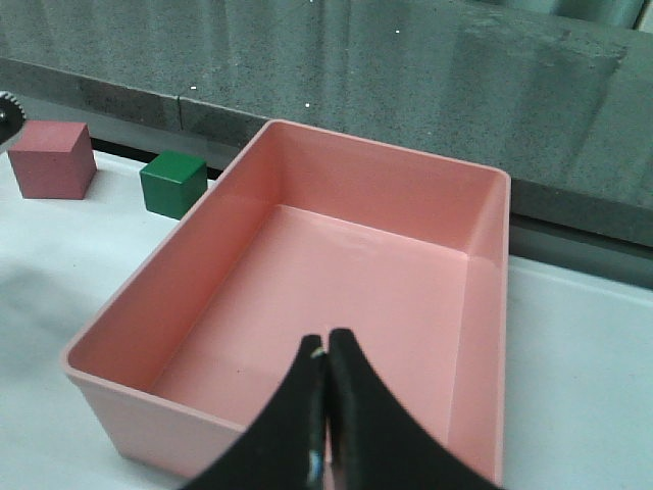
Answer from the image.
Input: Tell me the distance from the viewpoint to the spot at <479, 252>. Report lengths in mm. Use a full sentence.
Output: Looking through the camera, the spot at <479, 252> is about 478 millimetres away.
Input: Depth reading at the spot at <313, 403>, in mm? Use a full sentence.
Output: Relative to the camera, the spot at <313, 403> sits at a depth of 83 millimetres.
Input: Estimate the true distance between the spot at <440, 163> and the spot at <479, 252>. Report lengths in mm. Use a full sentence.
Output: The spot at <440, 163> and the spot at <479, 252> sit about 92 millimetres from each other.
